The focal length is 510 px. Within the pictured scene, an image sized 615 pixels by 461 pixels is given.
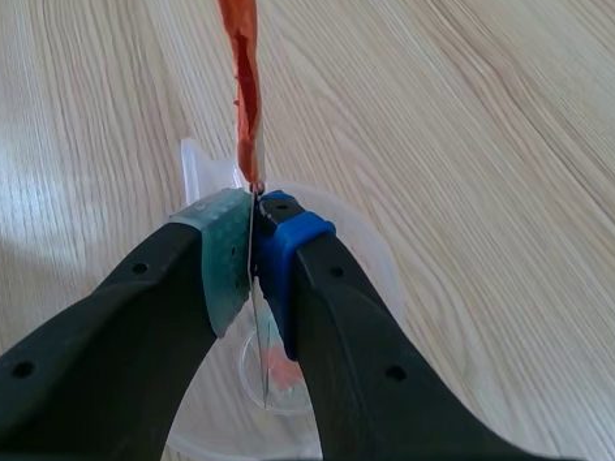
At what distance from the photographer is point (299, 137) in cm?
29.4

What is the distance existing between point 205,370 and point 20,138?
7.61 inches

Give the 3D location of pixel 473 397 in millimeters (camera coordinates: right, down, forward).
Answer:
(73, 74, 230)

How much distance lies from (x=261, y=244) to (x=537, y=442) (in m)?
0.174

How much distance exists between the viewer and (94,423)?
0.071 meters

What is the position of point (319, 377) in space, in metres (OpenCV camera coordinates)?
(0.002, 0.024, 0.086)

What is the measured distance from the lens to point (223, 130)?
301 mm

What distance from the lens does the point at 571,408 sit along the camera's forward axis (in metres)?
0.224

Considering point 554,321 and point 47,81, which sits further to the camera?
point 47,81

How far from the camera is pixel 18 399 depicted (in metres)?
0.060

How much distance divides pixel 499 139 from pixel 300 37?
14.2 cm

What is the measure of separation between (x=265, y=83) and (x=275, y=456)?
8.20 inches

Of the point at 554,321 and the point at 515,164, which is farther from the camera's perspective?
the point at 515,164

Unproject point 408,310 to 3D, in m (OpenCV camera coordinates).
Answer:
(0.048, 0.038, 0.249)

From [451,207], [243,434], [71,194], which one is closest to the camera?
[243,434]

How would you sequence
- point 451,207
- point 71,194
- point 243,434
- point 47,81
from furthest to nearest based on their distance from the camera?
point 47,81, point 71,194, point 451,207, point 243,434

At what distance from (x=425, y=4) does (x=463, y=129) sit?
10.1 centimetres

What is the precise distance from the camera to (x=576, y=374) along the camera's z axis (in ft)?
0.752

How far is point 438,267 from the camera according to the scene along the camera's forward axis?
0.837 ft

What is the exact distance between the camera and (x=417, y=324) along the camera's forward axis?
24.6 centimetres

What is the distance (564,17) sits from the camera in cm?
31.0

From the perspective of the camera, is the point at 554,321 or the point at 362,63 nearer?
the point at 554,321

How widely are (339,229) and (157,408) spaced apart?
0.188 meters
